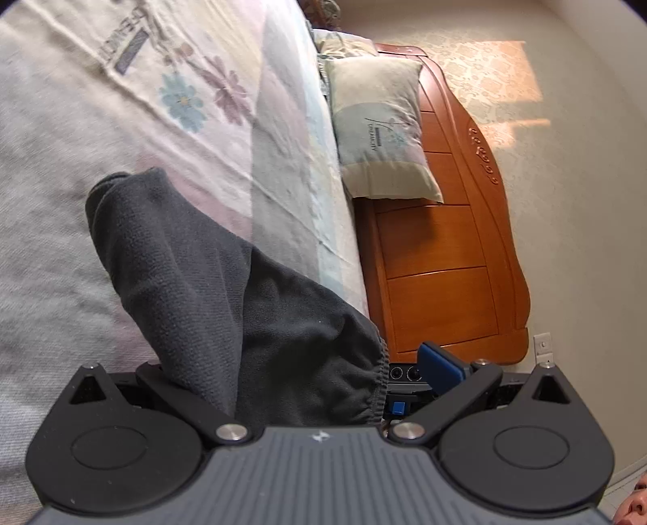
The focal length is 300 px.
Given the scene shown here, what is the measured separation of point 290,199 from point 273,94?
0.672 ft

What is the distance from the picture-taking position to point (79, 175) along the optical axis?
0.130 meters

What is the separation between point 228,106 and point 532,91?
1837mm

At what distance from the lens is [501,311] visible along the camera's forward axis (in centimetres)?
97.8

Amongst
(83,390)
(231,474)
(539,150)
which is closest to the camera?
(231,474)

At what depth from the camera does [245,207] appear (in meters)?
0.340

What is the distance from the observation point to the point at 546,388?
0.074 meters

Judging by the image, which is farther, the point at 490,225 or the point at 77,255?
the point at 490,225

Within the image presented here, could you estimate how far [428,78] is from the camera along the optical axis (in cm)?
130.4

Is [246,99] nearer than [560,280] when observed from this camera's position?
Yes

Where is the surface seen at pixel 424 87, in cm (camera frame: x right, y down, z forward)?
(54.1, -96.8, 128.2)

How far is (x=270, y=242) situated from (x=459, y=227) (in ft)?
2.991

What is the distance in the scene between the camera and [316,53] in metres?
1.152

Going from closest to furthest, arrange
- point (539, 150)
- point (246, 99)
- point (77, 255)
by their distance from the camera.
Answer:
point (77, 255), point (246, 99), point (539, 150)

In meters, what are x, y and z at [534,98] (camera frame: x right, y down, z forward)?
(1.236, -1.010, 1.189)

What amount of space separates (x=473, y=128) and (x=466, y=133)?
0.075 meters

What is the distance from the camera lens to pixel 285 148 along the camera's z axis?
19.50 inches

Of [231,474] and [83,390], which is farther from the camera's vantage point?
[83,390]

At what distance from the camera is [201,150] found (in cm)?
26.5

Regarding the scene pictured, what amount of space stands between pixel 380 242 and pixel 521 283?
0.610 m

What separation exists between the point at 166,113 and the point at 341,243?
2.017ft

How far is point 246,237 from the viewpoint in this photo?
330mm

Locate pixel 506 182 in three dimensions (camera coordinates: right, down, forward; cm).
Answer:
(86.1, -42.0, 115.9)
